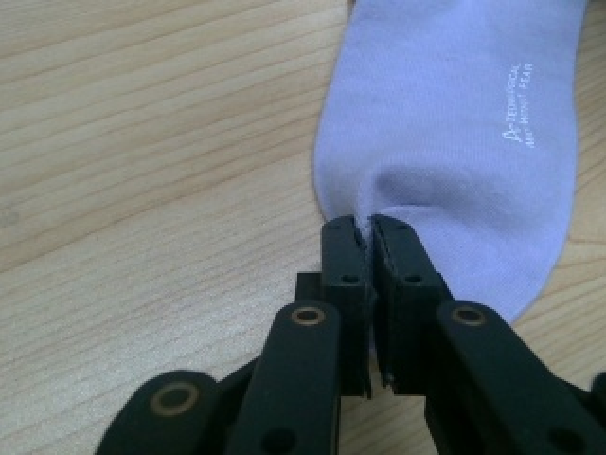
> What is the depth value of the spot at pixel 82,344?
106 mm
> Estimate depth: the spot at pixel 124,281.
112 mm
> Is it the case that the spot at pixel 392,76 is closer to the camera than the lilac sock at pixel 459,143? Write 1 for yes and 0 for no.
0
